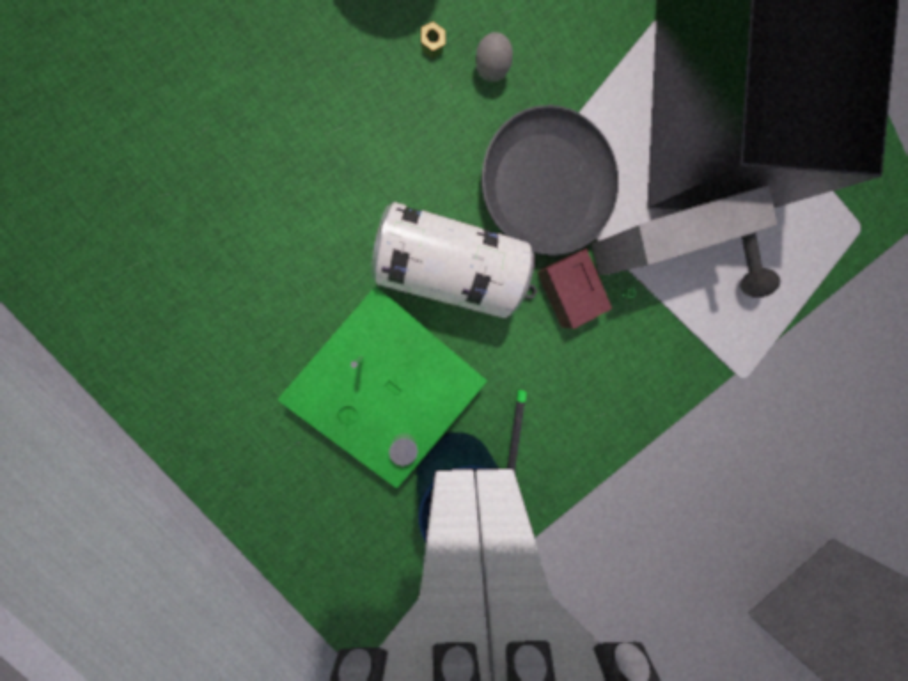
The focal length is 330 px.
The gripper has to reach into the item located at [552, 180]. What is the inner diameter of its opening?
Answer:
Roughly 5.0 inches.
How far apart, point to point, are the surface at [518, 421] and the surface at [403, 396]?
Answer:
Roughly 4.7 inches.
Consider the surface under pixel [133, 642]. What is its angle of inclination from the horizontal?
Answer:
Roughly 90 deg.
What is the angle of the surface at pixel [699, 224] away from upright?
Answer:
Roughly 90 deg.
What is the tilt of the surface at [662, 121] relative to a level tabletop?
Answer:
Roughly 90 deg.
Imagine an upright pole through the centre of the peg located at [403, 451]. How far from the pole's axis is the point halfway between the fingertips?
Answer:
Roughly 2.6 inches.
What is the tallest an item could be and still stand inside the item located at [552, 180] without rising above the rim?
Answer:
Roughly 0.6 inches.
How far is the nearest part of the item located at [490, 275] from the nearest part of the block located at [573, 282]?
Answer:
Roughly 1.0 inches.
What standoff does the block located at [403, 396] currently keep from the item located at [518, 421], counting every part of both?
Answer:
Roughly 1.6 inches.
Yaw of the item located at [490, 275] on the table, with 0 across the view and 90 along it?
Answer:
Roughly 14 deg.
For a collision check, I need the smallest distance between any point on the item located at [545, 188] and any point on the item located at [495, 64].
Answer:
Roughly 1.4 inches.
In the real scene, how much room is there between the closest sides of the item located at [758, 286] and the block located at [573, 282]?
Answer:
Roughly 6.1 inches.
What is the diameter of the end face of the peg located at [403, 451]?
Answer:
Roughly 0.9 inches.
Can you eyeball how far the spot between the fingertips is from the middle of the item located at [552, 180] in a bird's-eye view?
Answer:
Roughly 8.1 inches.
